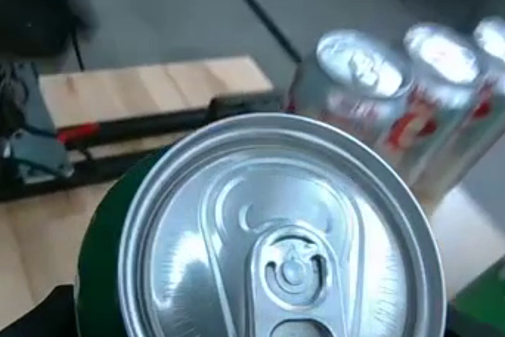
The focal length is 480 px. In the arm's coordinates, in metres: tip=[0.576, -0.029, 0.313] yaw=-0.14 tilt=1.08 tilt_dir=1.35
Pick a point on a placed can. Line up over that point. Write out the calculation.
Placed can: at (350, 86)
Spot straight below the gripper: (251, 309)
Offset right in the image ≈ 0.070 m
Offset up in the image ≈ 0.157 m
Image right, in the arm's axes = (cos(yaw), sin(yaw)) = (cos(-0.14), sin(-0.14)) = (0.990, -0.140)
Image up, in the arm's axes = (-sin(yaw), cos(yaw)) = (0.140, 0.990)
Move = offset right × image right + offset up × image up = 0.070 × (0.990, -0.140) + 0.157 × (0.140, 0.990) = (0.091, 0.146) m
Goal = tip + move = (0.576, -0.029) + (0.091, 0.146) = (0.667, 0.117) m
Distance to move = √(0.091² + 0.146²) = 0.172 m
Lined up before the move (within 0.02 m)? 0.172 ≥ 0.02, so no
